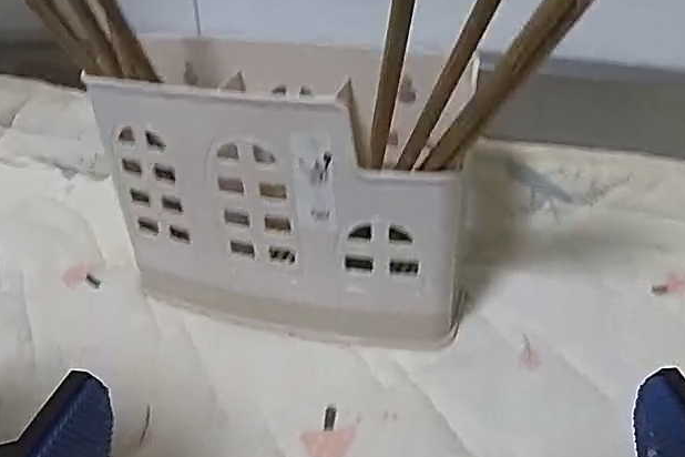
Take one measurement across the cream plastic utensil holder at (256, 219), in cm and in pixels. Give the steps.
Actual size ≈ 15.3 cm
Edges: (265, 325), (281, 44)
Size in the image = √((281 − 265)² + (325 − 44)²) = 281 px
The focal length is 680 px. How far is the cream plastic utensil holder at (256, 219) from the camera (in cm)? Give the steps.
Distance from the camera = focal length × actual size ÷ size in the image = 680 × 15.3 ÷ 281 = 37.0 cm
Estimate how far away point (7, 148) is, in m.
0.48
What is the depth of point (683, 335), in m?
0.35
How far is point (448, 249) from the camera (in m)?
0.33
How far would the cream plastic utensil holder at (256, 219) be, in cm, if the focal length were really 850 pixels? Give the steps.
Distance from the camera = focal length × actual size ÷ size in the image = 850 × 15.3 ÷ 281 = 46.3 cm
